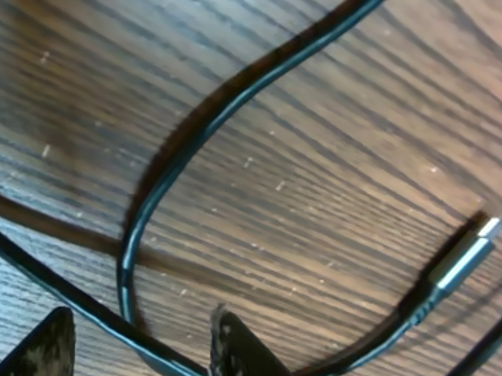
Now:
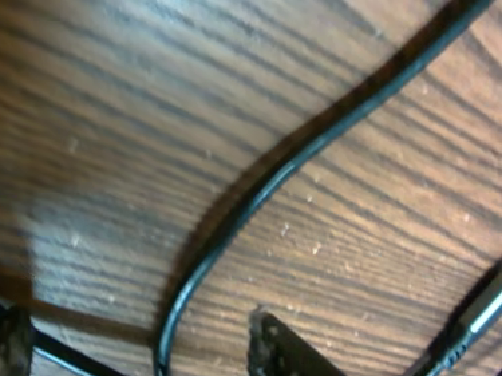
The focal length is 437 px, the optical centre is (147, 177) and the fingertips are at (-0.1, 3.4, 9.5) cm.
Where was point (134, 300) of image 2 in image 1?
[99, 217]
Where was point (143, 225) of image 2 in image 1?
[110, 143]
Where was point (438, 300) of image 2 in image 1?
[406, 255]
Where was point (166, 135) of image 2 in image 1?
[133, 57]
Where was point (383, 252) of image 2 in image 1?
[347, 196]
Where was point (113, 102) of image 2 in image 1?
[82, 19]
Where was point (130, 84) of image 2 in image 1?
[97, 2]
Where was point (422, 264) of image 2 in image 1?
[388, 214]
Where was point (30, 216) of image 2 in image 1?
[1, 122]
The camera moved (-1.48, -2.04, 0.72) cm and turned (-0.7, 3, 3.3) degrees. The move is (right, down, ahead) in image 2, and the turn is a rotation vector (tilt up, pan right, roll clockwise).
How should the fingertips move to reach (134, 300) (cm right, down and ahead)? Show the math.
In image 1: (99, 217)
Lens distortion: small
Corrected for the turn = (99, 217) rotated by (0.7, -3, -3.3) degrees = (78, 215)
Shift in y = 215 - 300 = -85 px
Pixels from centre = 215 - 177 = 38 px
Depth = (focal length · move down - pixels from centre · move ahead) / shift = (437 · (-2.04) - 38 · 0.72) / (-85) = (-891.48 - 27.36) / (-85) = -918.84 / (-85) = 10.8 cm
Right of the camera = (x - centre x) · depth / focal length = (134 - 147) · 10.8 / 437 = -0.3 cm
Down from the camera = (y - centre y) · depth / focal length = (300 - 177) · 10.8 / 437 = 3.0 cm
From the fingertips = (right, down, depth) - fingertips = (-0.3, 3.0, 10.8) - (-0.1, 3.4, 9.5) = (-0.2, -0.4, 1.3) cm
Would closing now pinch that exact spot? maybe
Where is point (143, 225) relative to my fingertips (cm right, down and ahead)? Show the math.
In image 1: (110, 143)
Lens distortion: small
Corrected for the turn = (110, 143) rotated by (0.7, -3, -3.3) degrees = (85, 140)
Shift in y = 140 - 225 = -85 px
Pixels from centre = 140 - 177 = -37 px
Depth = (focal length · move down - pixels from centre · move ahead) / shift = (437 · (-2.04) - (-37) · 0.72) / (-85) = (-891.48 - (-26.64)) / (-85) = -864.84 / (-85) = 10.2 cm
Right of the camera = (x - centre x) · depth / focal length = (143 - 147) · 10.2 / 437 = -0.1 cm
Down from the camera = (y - centre y) · depth / focal length = (225 - 177) · 10.2 / 437 = 1.1 cm
From the fingertips = (right, down, depth) - fingertips = (-0.1, 1.1, 10.2) - (-0.1, 3.4, 9.5) = (0.0, -2.3, 0.7) cm
Would closing now pinch that exact spot? no
